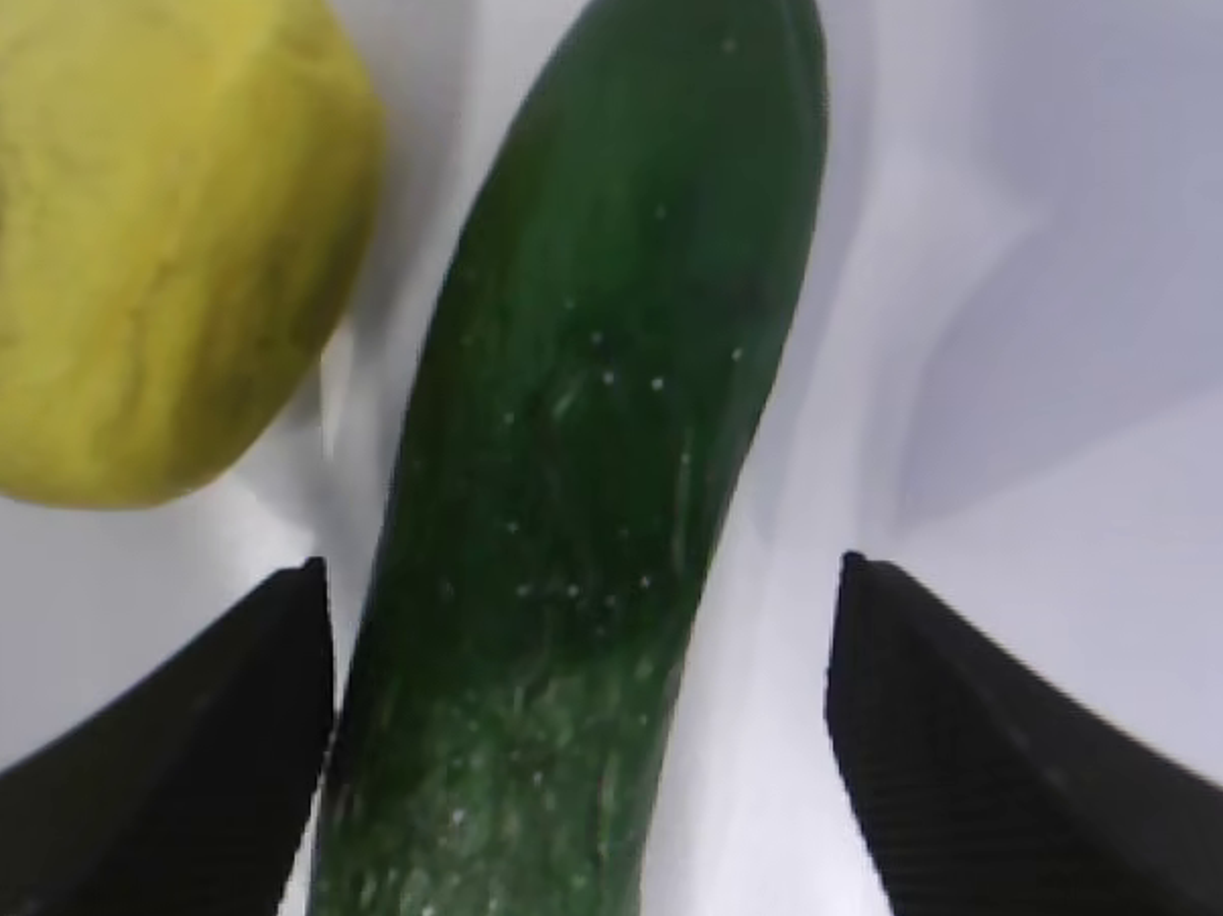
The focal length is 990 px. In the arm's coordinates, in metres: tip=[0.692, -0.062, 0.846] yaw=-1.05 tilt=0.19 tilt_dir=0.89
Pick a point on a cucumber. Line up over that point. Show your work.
Cucumber: at (602, 437)
Spot straight below the gripper: (575, 631)
Error right in the image ≈ 0.003 m
Error up in the image ≈ 0.028 m
Image right, in the arm's axes = (cos(yaw), sin(yaw)) = (cos(-1.05), sin(-1.05)) = (0.498, -0.867)
Image up, in the arm's axes = (-sin(yaw), cos(yaw)) = (0.867, 0.498)
Move = error right * image right + error up * image up = 0.003 * (0.498, -0.867) + 0.028 * (0.867, 0.498) = (0.026, 0.011) m
Goal = tip + move = (0.692, -0.062) + (0.026, 0.011) = (0.718, -0.051) m
Length of the move = sqrt(0.026^2 + 0.011^2) = 0.028 m
Already lined up (within 0.02 m)? 0.028 >= 0.02, so no
